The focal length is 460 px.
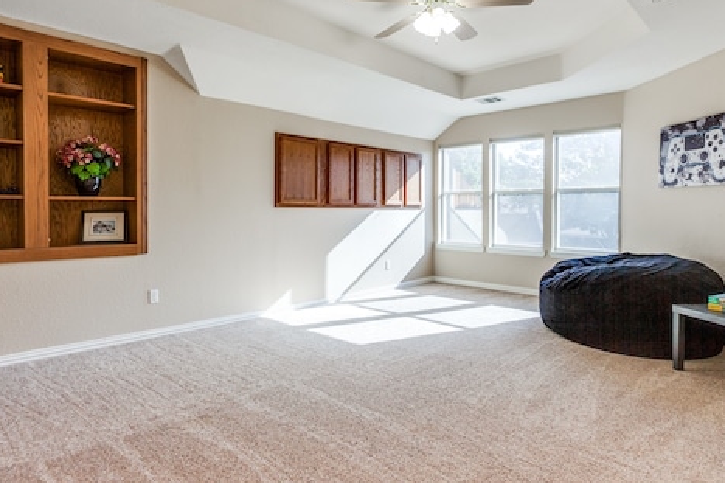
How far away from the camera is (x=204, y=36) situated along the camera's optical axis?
362 centimetres

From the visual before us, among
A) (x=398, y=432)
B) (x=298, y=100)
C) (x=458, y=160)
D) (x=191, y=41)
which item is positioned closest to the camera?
(x=398, y=432)

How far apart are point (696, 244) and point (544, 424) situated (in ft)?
10.1

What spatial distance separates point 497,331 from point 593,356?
900mm

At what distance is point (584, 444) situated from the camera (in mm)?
2350

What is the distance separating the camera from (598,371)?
11.1 ft

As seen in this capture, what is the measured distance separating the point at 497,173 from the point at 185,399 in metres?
5.22

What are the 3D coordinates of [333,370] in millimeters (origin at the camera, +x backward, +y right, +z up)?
(-3373, -216, -921)

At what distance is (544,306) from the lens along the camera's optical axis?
452cm

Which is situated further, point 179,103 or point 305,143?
point 305,143

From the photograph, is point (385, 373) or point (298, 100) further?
point (298, 100)

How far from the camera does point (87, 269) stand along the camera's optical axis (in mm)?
3846

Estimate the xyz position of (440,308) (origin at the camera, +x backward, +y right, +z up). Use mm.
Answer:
(-5472, 907, -771)

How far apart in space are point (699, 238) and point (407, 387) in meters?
3.35

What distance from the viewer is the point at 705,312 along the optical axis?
3.17 meters

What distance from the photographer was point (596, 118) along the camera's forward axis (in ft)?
18.2

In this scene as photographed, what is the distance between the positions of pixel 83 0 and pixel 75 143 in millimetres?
1194

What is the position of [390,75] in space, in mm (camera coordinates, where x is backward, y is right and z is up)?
(-4662, 286, 1723)

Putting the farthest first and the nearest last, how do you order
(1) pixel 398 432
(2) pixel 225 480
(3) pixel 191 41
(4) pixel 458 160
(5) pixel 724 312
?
(4) pixel 458 160 > (3) pixel 191 41 > (5) pixel 724 312 > (1) pixel 398 432 > (2) pixel 225 480

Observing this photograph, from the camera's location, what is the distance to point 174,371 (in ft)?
10.9

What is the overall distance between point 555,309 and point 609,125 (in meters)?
2.64

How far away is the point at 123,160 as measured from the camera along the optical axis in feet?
13.6

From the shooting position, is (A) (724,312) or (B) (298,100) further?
(B) (298,100)
